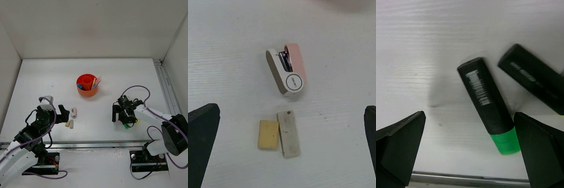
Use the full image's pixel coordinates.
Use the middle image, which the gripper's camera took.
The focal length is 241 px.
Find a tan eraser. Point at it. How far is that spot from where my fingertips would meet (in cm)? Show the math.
Where the fingertips would meet: at (290, 108), depth ≈ 14.9 cm
Tan eraser: at (268, 134), depth ≈ 28.1 cm
Ahead = object depth - fingertip depth = 28.1 - 14.9 = 13.2 cm
Right of the fingertips ≈ -3.1 cm
Down from the fingertips ≈ 4.5 cm
Total distance = √(ahead² + right² + down²) = √(13.2² + (-3.1)² + 4.5²) = 14.3 cm
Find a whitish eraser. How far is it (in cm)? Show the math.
Pixel: (289, 133)
Edge pixels: (285, 111), (292, 157)
Size in pixels = √((292 - 285)² + (157 - 111)²) = 47 px
Actual size ≈ 5.5 cm
Distance = focal length × actual size / size in pixels = 241 × 5.5 / 47 = 28.2 cm
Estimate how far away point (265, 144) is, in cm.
27.8
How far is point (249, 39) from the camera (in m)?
0.315
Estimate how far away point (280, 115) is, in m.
0.292
